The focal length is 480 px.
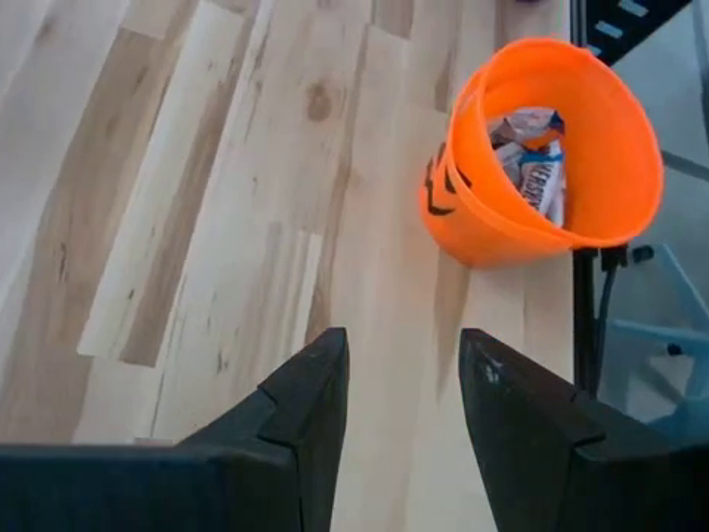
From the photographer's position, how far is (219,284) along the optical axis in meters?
0.320

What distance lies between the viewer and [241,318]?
12.52 inches

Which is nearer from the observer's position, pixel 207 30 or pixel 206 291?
pixel 206 291

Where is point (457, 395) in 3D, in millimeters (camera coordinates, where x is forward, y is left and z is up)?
(353, -76, -96)

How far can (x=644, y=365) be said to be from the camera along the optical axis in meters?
1.558

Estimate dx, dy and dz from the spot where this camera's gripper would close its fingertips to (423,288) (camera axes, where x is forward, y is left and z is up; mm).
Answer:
(260, -41, 2)

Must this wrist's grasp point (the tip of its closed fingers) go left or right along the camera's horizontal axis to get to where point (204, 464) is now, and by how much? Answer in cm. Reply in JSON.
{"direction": "left", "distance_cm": 2.4}

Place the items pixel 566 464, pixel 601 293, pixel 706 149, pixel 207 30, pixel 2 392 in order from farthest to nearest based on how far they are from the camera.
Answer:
pixel 706 149
pixel 601 293
pixel 207 30
pixel 2 392
pixel 566 464

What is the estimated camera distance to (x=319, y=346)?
0.093m

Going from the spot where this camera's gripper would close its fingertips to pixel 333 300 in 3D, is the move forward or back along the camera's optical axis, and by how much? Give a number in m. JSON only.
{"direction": "forward", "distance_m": 0.233}

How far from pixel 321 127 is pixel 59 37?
7.44 inches

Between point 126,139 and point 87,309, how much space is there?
0.118 meters

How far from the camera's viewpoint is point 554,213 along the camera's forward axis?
35.6 cm

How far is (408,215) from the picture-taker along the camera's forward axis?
38.4 cm

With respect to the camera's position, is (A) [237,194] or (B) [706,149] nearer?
(A) [237,194]

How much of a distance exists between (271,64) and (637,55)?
2.278m

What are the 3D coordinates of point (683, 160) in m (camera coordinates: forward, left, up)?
(1.966, -1.382, 0.444)

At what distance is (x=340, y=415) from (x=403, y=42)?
0.419 meters

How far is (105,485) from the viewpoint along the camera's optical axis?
0.035m

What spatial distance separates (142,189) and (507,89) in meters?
0.267

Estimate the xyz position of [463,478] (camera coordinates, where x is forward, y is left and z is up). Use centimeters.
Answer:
(33.7, -7.8, -15.1)

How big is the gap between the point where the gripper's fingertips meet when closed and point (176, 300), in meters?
0.236

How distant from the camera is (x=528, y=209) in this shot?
0.273m

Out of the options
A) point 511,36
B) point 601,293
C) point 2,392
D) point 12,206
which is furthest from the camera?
point 511,36

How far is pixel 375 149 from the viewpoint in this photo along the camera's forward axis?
1.283 ft

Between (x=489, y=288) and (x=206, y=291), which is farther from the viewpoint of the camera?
(x=489, y=288)

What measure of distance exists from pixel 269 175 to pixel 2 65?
0.598ft
